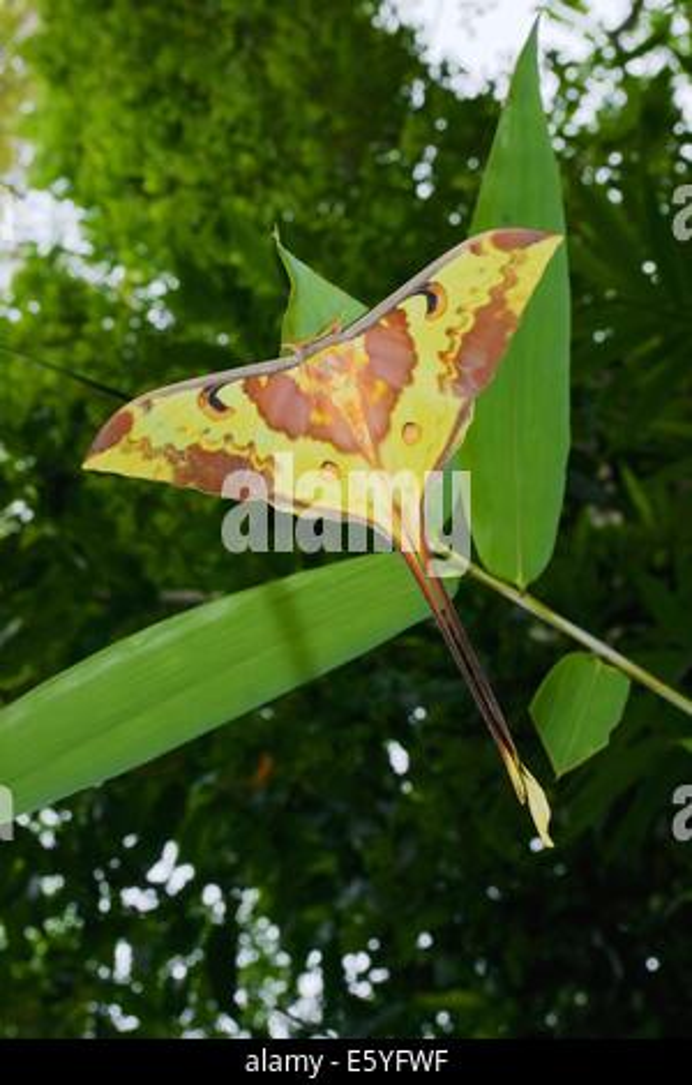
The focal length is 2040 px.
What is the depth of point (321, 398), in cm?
43.3
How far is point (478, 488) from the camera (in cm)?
61.2
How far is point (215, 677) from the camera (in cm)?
56.1
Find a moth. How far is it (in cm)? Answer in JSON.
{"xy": [356, 423], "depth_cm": 42.8}
